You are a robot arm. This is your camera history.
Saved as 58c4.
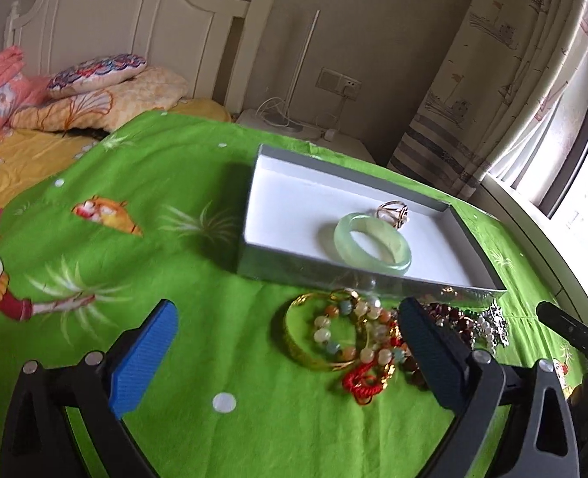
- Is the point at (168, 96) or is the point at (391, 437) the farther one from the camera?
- the point at (168, 96)
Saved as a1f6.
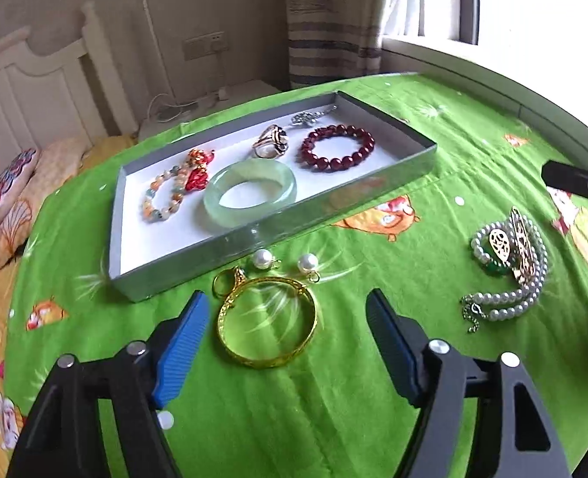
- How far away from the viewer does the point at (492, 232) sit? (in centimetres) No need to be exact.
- 17 centimeters
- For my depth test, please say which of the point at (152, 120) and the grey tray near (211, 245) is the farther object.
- the point at (152, 120)
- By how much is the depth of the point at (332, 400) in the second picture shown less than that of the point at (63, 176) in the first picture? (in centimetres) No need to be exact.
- 6 centimeters
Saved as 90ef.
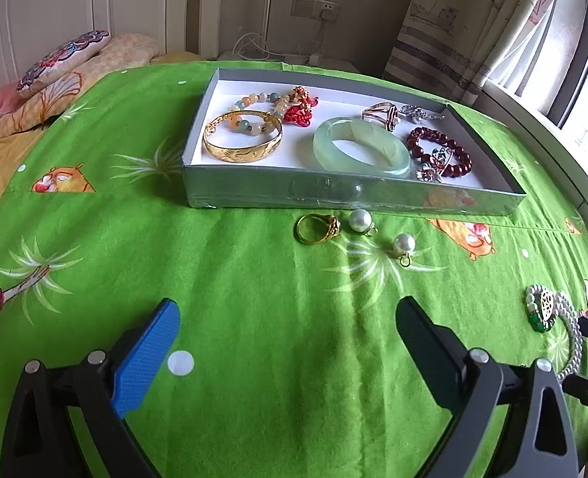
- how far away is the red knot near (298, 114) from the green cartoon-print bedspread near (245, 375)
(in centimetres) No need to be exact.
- 21 centimeters
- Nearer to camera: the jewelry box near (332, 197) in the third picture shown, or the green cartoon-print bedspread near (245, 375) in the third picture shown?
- the green cartoon-print bedspread
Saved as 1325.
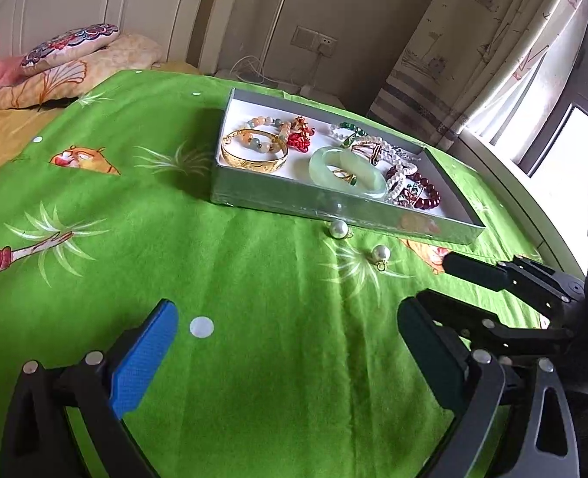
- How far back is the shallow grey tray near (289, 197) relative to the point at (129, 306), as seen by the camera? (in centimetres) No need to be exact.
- 7 centimeters
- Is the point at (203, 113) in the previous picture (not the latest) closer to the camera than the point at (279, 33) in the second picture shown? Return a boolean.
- true
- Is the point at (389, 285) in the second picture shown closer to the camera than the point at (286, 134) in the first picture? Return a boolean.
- true
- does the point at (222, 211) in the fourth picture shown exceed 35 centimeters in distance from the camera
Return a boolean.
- false
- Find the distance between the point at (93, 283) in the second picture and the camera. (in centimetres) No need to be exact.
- 18 centimeters
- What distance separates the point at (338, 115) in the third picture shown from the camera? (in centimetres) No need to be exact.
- 25 centimeters
